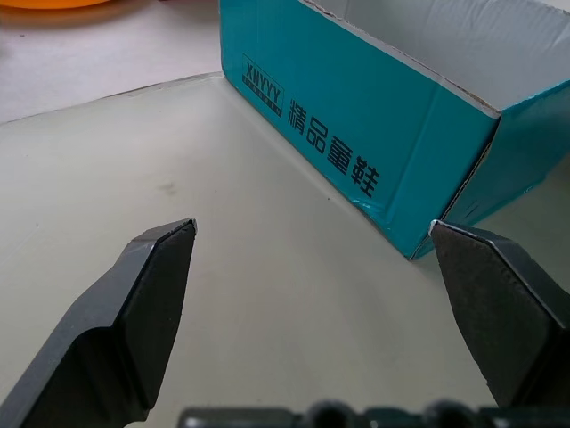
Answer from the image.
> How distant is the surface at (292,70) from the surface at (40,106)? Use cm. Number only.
16.2
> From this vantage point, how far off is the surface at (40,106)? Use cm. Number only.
22.1
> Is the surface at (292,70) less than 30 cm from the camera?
yes
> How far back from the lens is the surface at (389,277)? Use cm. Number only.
15.8
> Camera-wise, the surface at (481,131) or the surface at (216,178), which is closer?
surface at (481,131)
